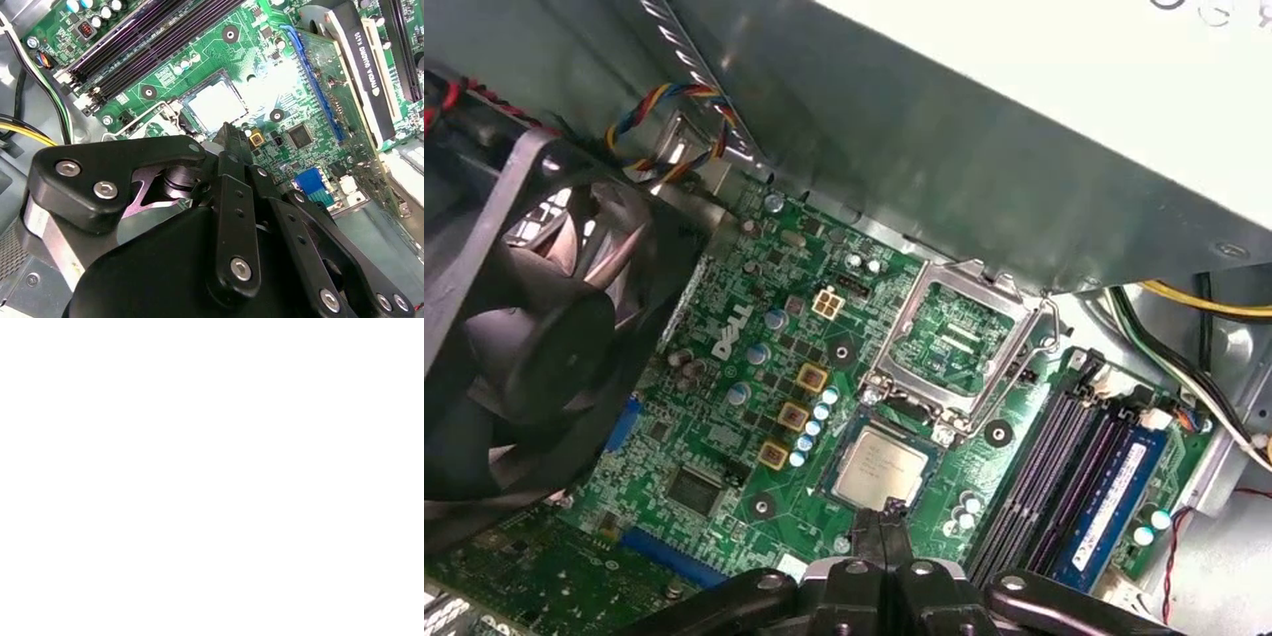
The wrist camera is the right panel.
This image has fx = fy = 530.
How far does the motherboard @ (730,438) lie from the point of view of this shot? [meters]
0.228
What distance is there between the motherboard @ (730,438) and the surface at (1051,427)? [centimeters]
13.6
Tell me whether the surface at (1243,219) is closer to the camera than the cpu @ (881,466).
Yes.
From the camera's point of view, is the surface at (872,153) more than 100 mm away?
Yes.
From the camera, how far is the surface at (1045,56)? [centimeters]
8.4
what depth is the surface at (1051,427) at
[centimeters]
21.7
